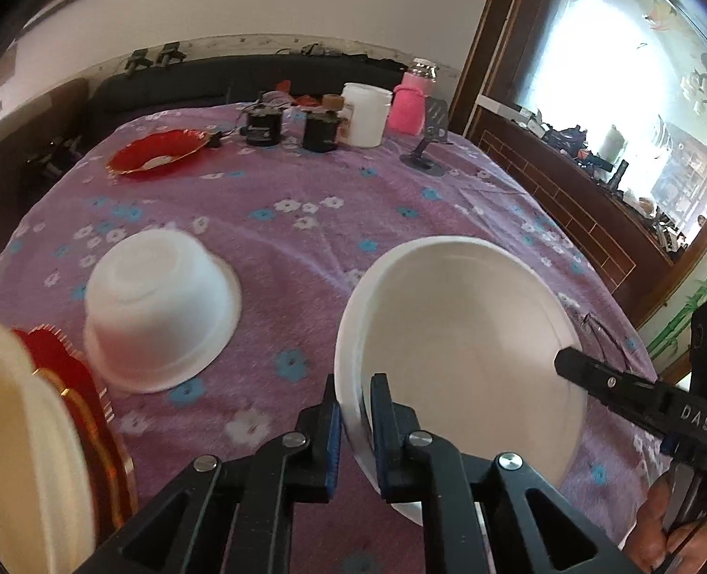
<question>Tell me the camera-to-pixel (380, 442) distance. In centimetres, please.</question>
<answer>7.5 centimeters</answer>
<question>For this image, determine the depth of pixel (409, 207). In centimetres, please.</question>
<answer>34.5 centimeters</answer>
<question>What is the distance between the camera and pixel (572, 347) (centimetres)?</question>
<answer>13.2 centimeters</answer>
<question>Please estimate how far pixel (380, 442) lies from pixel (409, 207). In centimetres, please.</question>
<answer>31.2 centimeters</answer>
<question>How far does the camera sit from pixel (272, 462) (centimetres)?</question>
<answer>6.4 centimeters</answer>
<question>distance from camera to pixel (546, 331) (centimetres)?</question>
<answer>15.2 centimeters</answer>
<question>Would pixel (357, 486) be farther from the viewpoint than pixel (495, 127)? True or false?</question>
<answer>false</answer>
